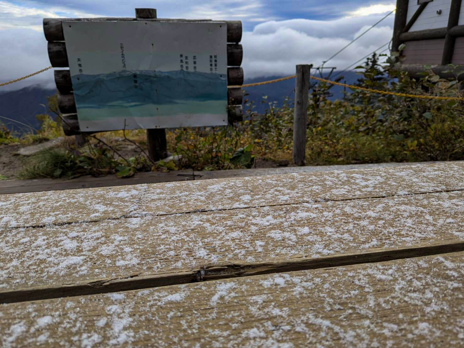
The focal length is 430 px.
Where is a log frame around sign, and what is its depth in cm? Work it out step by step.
Pixel: (140, 15)
Edge pixels: (51, 64), (241, 62)
Size in the image = sqrt((241 - 51)^2 + (64 - 62)^2) = 190 px
True size ≈ 135.0 cm
Distance from the camera = focal length * true size / size in the image = 430 * 135.0 / 190 = 305.5 cm
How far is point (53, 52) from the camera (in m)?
2.939
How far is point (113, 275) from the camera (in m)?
1.087
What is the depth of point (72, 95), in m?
3.078
